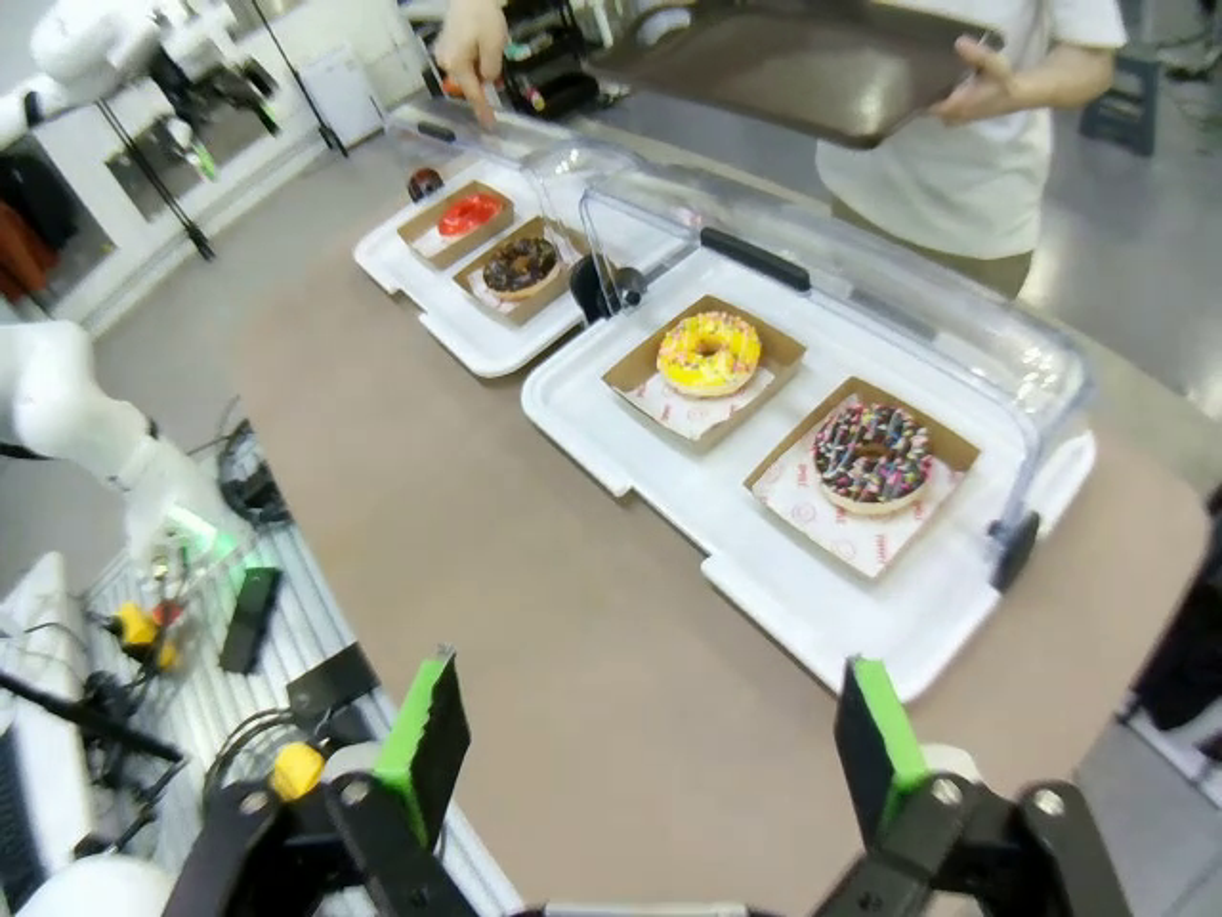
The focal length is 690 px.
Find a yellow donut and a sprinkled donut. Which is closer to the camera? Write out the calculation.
Yellow donut: at (711, 352), depth ≈ 62.5 cm
Sprinkled donut: at (871, 447), depth ≈ 50.0 cm
Comparison: 50.0 < 62.5
Closer: sprinkled donut
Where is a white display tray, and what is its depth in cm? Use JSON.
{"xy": [909, 619], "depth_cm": 44.8}
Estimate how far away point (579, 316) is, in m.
0.71
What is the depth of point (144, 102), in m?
2.84
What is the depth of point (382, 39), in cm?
347.7
